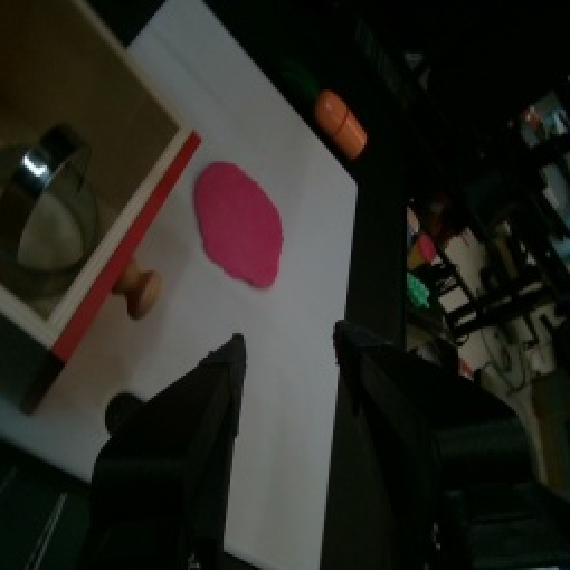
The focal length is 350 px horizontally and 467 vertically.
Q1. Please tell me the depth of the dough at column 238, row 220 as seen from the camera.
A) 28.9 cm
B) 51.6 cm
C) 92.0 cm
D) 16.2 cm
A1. A)

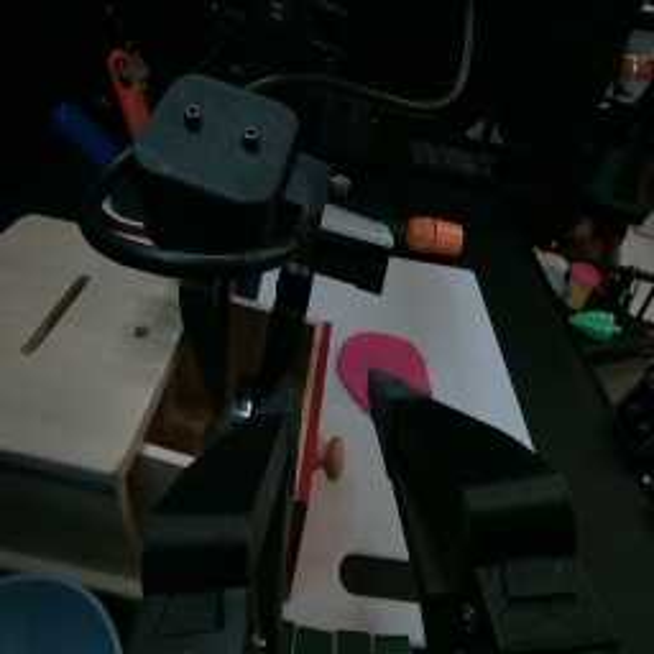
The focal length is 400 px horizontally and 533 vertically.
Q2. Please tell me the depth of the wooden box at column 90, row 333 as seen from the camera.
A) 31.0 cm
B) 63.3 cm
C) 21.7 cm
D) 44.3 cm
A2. C)

